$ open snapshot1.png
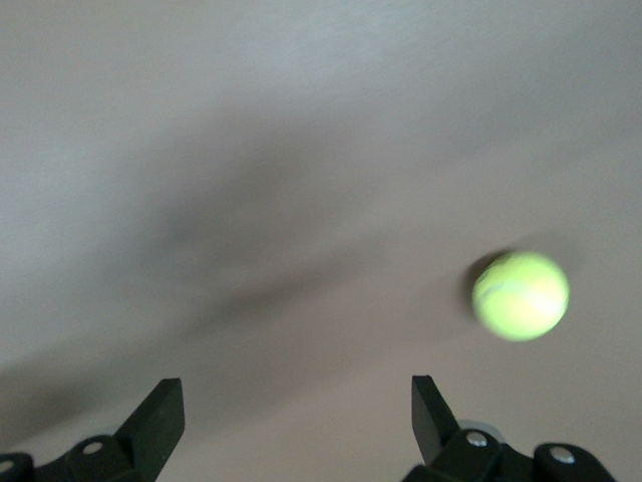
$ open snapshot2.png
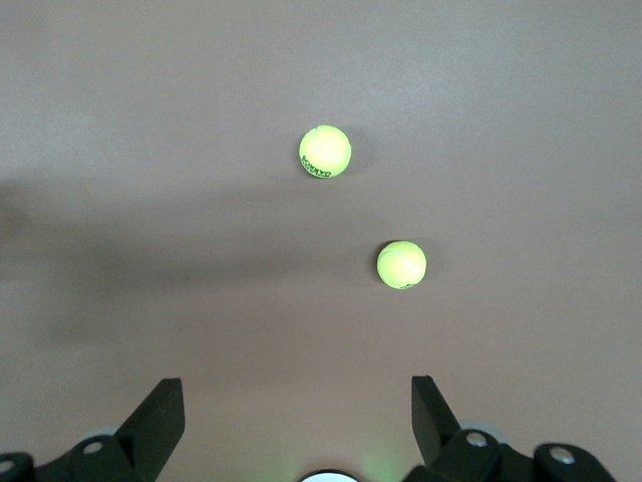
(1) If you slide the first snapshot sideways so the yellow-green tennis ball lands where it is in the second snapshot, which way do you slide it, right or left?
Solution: Left.
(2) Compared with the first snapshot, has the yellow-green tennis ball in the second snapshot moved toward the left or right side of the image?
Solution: Left.
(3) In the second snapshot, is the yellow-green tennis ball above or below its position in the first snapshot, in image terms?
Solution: Above.
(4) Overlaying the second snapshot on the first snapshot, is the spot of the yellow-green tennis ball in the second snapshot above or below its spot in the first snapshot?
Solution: Above.
